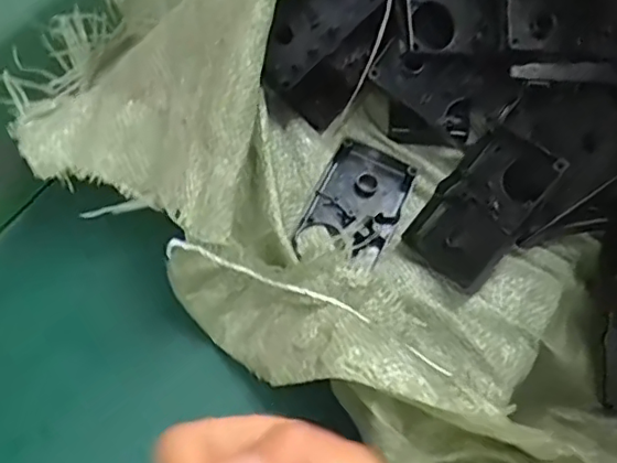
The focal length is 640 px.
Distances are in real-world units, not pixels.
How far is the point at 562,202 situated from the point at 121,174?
0.281 metres

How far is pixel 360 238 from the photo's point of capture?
42.9 centimetres

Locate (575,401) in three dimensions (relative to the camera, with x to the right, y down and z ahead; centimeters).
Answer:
(21.7, 13.8, 52.2)

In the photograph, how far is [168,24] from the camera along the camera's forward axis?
15.20 inches

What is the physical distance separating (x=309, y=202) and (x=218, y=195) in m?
0.113

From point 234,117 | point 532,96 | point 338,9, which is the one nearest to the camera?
point 234,117

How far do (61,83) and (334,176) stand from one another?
0.676ft

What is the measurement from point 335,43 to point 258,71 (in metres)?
0.101

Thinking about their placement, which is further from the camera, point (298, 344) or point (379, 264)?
point (379, 264)

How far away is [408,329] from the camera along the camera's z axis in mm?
390

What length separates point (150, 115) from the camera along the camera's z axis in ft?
1.303

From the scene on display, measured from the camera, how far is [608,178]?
39.0 centimetres

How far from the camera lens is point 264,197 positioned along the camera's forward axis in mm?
418

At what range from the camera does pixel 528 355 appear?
1.386ft

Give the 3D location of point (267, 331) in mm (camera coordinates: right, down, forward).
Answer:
(-25, 60, 386)

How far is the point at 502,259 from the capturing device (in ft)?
1.477

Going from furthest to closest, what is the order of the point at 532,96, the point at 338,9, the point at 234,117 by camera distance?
the point at 532,96 > the point at 338,9 > the point at 234,117

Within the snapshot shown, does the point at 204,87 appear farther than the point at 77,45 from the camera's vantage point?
No

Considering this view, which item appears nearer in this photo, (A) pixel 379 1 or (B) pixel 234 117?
(B) pixel 234 117

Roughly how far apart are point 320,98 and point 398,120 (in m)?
0.062

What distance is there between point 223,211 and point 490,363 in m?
0.201

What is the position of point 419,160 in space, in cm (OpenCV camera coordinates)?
(8.3, -5.3, 48.3)

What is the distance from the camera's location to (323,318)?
1.200ft
